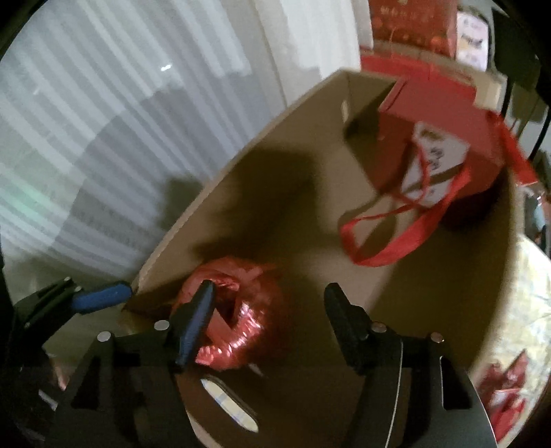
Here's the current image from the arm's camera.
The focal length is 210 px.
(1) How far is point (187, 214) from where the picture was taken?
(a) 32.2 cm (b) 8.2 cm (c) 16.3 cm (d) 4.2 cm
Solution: c
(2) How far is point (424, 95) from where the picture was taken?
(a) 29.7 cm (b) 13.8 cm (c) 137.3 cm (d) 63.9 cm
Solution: b
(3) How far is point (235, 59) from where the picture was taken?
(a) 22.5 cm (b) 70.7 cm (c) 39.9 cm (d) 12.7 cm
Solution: a
